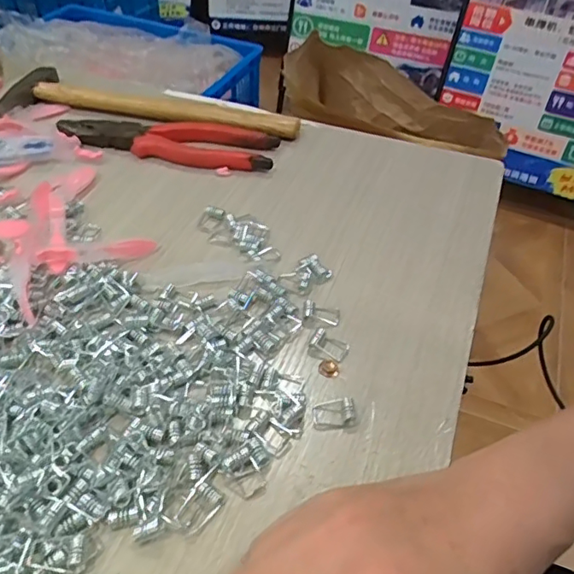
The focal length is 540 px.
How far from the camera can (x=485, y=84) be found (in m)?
1.56

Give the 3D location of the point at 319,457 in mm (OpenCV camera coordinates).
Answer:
(16, 85, 269)

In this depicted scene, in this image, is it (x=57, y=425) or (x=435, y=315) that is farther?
(x=435, y=315)

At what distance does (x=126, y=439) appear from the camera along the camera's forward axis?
26.6 centimetres

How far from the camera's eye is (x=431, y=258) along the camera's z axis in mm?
364

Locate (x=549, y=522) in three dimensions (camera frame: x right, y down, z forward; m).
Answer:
(0.102, 0.091, 0.207)

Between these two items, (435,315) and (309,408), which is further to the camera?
(435,315)

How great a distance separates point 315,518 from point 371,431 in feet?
0.29

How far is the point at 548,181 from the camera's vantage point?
5.098 ft

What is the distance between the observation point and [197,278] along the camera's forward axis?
1.139 ft

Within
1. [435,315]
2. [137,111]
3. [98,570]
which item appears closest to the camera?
[98,570]

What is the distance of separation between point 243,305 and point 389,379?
3.86 inches

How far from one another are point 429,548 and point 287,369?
0.14 metres

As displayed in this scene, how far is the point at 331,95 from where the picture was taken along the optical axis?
1140mm

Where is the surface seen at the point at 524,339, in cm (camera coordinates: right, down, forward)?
(56.4, 12.4, 126.9)

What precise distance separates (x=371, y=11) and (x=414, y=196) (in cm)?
172.3

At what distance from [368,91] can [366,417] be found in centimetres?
90.8

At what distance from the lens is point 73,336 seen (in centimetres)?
31.0

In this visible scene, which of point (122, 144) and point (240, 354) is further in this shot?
point (122, 144)

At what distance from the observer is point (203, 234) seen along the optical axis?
1.255 feet

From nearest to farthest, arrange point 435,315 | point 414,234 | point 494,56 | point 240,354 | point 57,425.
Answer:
point 57,425
point 240,354
point 435,315
point 414,234
point 494,56

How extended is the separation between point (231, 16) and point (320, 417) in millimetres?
2549

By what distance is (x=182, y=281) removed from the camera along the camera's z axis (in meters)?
0.35
